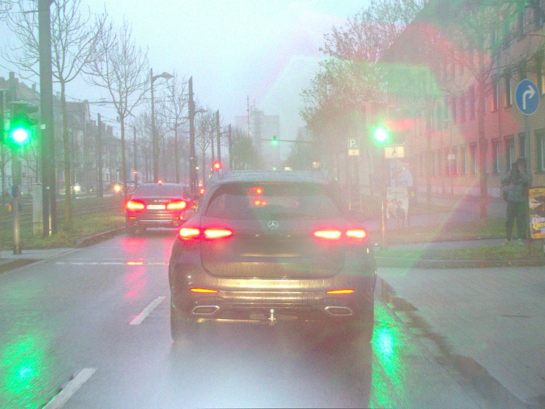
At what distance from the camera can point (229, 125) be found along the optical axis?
31.8ft

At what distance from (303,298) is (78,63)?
24.6 m

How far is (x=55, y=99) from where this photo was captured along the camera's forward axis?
1117 inches

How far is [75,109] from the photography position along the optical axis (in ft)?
111

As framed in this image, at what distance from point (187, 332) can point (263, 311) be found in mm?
644

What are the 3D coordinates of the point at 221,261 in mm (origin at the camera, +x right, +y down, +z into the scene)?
(-420, 469, 9668)

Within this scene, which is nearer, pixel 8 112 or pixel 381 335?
pixel 381 335

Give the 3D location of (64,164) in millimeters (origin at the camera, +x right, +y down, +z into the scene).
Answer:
(-5071, -956, 28469)

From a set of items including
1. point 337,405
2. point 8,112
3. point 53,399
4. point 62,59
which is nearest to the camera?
point 53,399

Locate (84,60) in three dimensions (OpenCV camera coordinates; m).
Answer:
(-5.38, -4.11, 33.52)

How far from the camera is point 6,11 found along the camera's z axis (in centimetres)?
2101

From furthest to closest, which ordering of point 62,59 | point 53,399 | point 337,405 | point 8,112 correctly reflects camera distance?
1. point 62,59
2. point 8,112
3. point 337,405
4. point 53,399

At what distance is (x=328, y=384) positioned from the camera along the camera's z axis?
9586mm

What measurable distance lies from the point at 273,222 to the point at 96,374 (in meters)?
1.90

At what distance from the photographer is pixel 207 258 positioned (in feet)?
31.8

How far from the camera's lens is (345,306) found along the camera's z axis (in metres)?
9.66

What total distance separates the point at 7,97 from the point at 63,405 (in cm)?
1747

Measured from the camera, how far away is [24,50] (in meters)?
33.5

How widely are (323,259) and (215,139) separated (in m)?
1.33

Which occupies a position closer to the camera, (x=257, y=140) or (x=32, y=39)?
(x=257, y=140)

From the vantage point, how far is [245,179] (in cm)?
969

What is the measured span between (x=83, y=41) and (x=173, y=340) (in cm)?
2467

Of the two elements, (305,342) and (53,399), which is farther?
(305,342)
